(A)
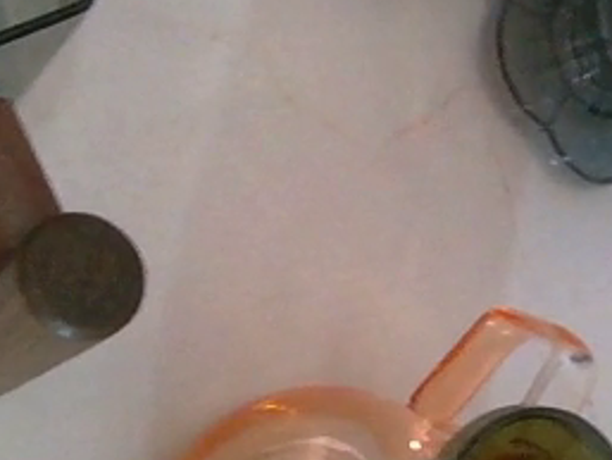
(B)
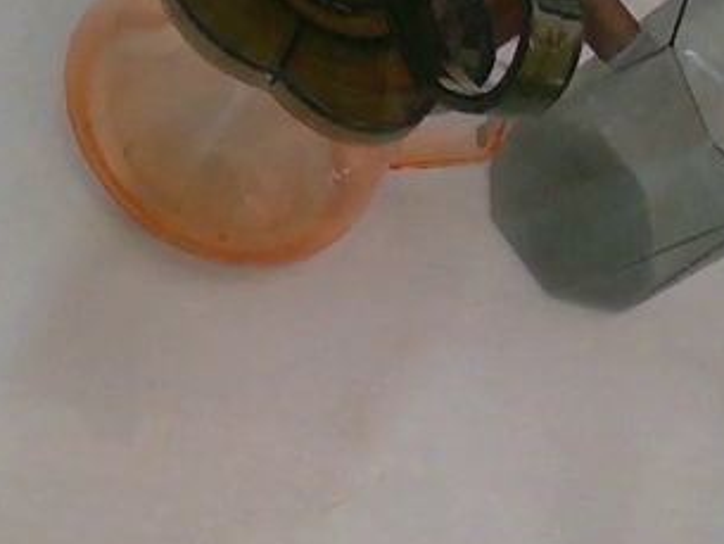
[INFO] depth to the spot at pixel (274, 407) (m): 0.288
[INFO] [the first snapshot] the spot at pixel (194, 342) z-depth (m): 0.242
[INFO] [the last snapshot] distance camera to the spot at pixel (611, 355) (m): 0.368
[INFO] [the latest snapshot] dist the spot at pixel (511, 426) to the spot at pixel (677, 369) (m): 0.095
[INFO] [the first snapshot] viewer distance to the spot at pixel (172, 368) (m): 0.238
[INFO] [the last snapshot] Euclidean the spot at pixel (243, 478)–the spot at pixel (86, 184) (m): 0.100
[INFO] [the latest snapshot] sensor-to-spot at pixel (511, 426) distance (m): 0.331
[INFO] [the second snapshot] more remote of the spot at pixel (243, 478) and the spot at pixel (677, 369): spot at pixel (677, 369)
